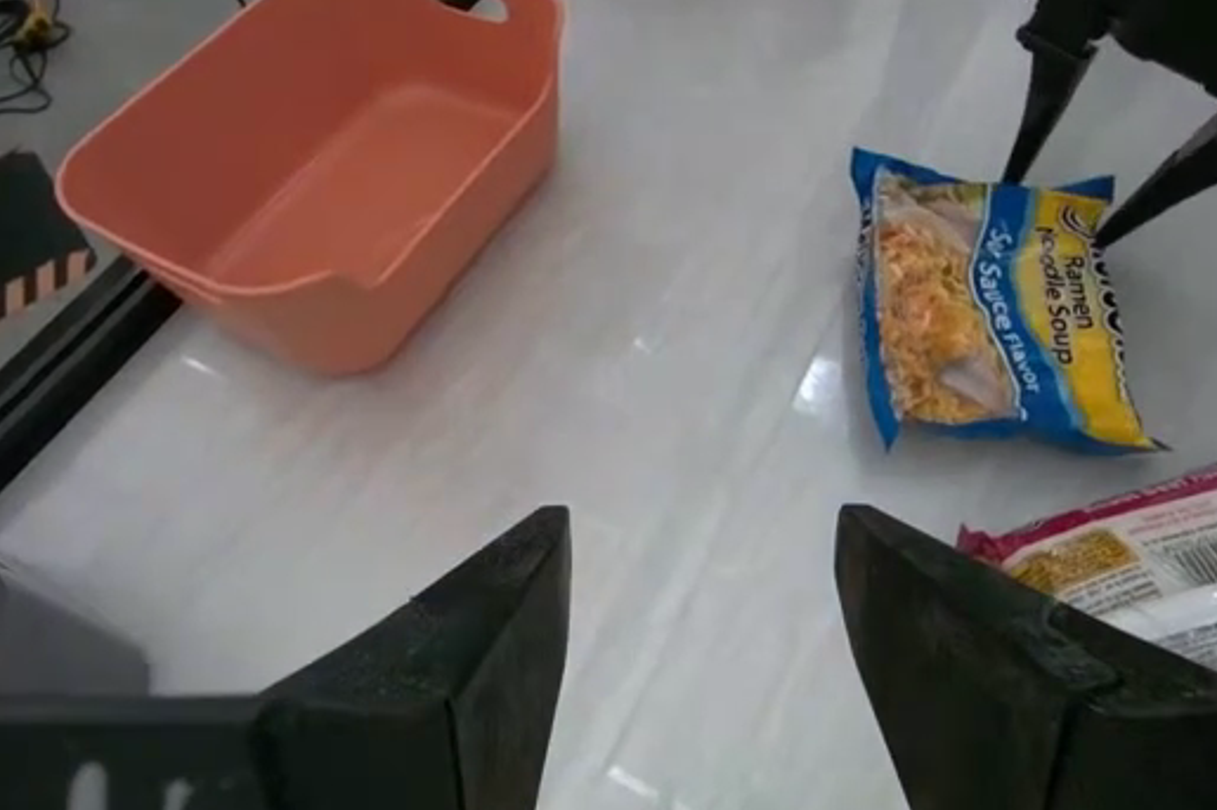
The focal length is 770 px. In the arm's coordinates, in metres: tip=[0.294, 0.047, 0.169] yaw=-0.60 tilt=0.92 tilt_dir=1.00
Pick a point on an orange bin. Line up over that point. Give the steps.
Orange bin: pixel (306, 175)
Where the gripper would land: (695, 748)
Error right in the picture ≈ -0.189 m
Error up in the picture ≈ 0.274 m
Picture right, in the arm's axes = (cos(yaw), sin(yaw)) = (cos(-0.60), sin(-0.60)) = (0.825, -0.565)
Picture up, in the arm's axes = (-sin(yaw), cos(yaw)) = (0.565, 0.825)
Move = error right * picture right + error up * picture up = -0.189 * (0.825, -0.565) + 0.274 * (0.565, 0.825) = (-0.001, 0.333) m
Goal = tip + move = (0.294, 0.047) + (-0.001, 0.333) = (0.293, 0.380) m
Distance to move = sqrt((-0.001)^2 + 0.333^2) = 0.333 m
Lined up already (within 0.02 m)? 0.333 >= 0.02, so no
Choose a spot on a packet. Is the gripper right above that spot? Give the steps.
Packet: pixel (988, 303)
Where the gripper would land: (695, 748)
Error right in the picture ≈ 0.121 m
Error up in the picture ≈ 0.153 m
Picture right, in the arm's axes = (cos(yaw), sin(yaw)) = (cos(-0.60), sin(-0.60)) = (0.825, -0.565)
Picture up, in the arm's axes = (-sin(yaw), cos(yaw)) = (0.565, 0.825)
Move = error right * picture right + error up * picture up = 0.121 * (0.825, -0.565) + 0.153 * (0.565, 0.825) = (0.186, 0.058) m
Goal = tip + move = (0.294, 0.047) + (0.186, 0.058) = (0.480, 0.105) m
Distance to move = sqrt(0.186^2 + 0.058^2) = 0.195 m
Lined up (within 0.02 m)? 0.195 >= 0.02, so no
